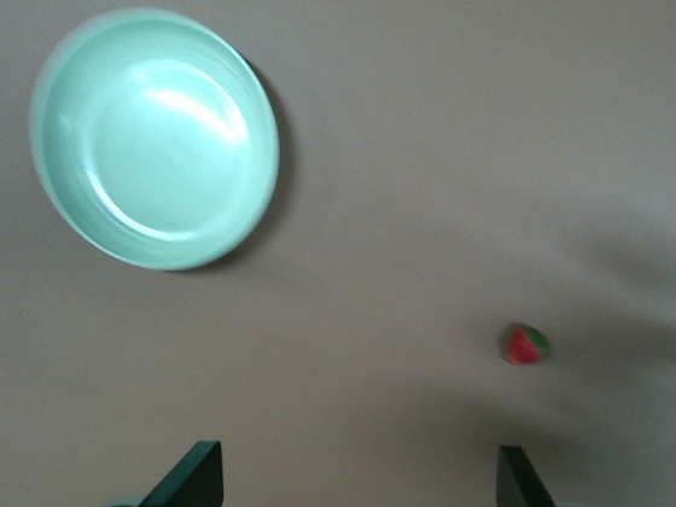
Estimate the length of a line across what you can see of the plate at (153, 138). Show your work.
True size: about 19.7 cm
Edge pixels: (70, 223), (238, 55)
Apparent size = sqrt((238 - 70)^2 + (223 - 55)^2) = 238 px
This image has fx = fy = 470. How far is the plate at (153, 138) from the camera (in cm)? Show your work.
Distance from the camera = focal length * true size / apparent size = 470 * 19.7 / 238 = 38.9 cm
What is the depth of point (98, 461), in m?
0.45
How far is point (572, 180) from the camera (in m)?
0.39
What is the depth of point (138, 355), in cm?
43.1
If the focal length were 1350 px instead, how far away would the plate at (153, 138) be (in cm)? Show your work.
Distance from the camera = focal length * true size / apparent size = 1350 * 19.7 / 238 = 111.7 cm
